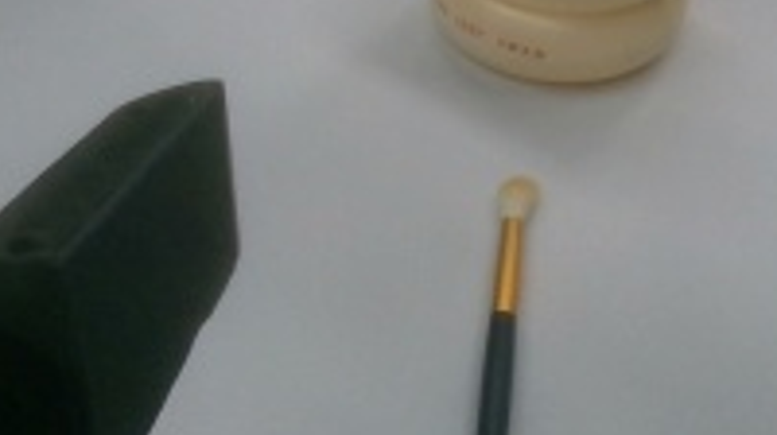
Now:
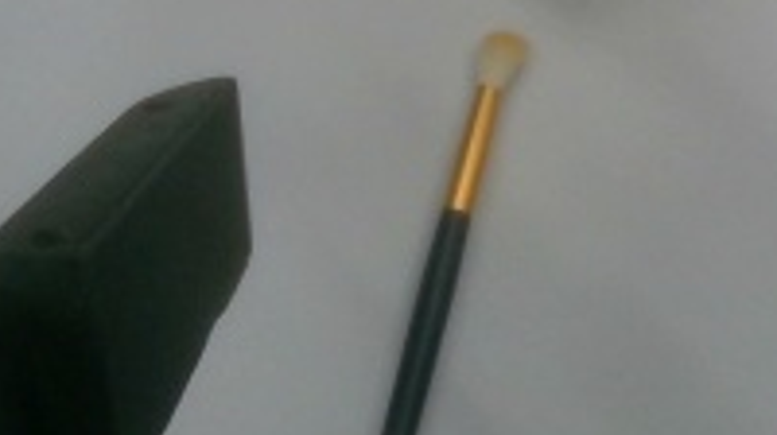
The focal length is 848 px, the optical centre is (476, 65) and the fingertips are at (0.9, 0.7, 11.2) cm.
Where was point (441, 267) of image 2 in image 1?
[497, 357]
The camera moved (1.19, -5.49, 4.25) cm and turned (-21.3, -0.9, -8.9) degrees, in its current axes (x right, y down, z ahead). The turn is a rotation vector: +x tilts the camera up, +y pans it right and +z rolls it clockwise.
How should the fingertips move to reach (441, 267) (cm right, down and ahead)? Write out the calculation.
Match in image 1: (497, 357)
Lens distortion: small
With the camera's turn undone = (497, 357) rotated by (21.3, 0.9, 8.9) degrees = (490, 33)
Parallax in y = 33 − 267 = -234 px
Pixels from centre = 33 − 65 = -32 px
Depth = (focal length × move down − pixels from centre × move ahead) ÷ parallax = (848 × (-5.49) − (-32) × 4.25) ÷ (-234) = (-4655.52 − (-136)) ÷ (-234) = -4519.52 ÷ (-234) = 19.3 cm
Right of the camera = (x − centre x) × depth ÷ focal length = (441 − 476) × 19.3 ÷ 848 = -0.8 cm
Down from the camera = (y − centre y) × depth ÷ focal length = (267 − 65) × 19.3 ÷ 848 = 4.6 cm
From the fingertips = (right, down, depth) − fingertips = (-0.8, 4.6, 19.3) − (0.9, 0.7, 11.2) = (-1.7, 3.9, 8.1) cm
Between the fingers? no
